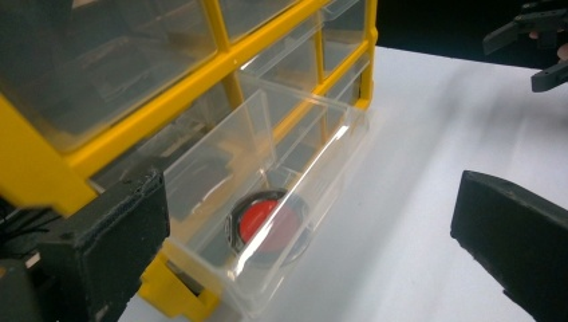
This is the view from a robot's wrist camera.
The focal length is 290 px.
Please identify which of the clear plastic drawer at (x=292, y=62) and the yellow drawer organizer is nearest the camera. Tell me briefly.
Looks like the yellow drawer organizer.
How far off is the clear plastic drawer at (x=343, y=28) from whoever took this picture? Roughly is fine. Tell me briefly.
I'd say 34 cm.
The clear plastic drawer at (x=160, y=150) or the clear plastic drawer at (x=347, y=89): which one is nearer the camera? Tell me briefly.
The clear plastic drawer at (x=160, y=150) is closer to the camera.
